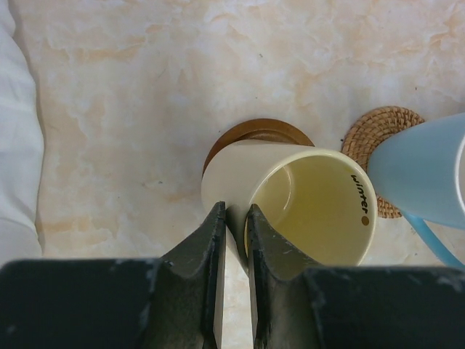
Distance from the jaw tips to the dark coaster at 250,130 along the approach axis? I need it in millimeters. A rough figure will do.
104 mm.

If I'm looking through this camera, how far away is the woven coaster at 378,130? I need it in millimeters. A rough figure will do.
268 mm.

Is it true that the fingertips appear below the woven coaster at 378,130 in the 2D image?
Yes.

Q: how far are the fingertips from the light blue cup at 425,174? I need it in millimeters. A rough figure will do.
131 mm.

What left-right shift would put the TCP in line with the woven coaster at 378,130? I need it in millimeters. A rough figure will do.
Right 133 mm.

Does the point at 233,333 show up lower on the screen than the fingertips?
Yes.

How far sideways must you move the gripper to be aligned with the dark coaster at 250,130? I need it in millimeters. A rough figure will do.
Right 10 mm.

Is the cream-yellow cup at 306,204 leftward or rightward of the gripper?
Right.

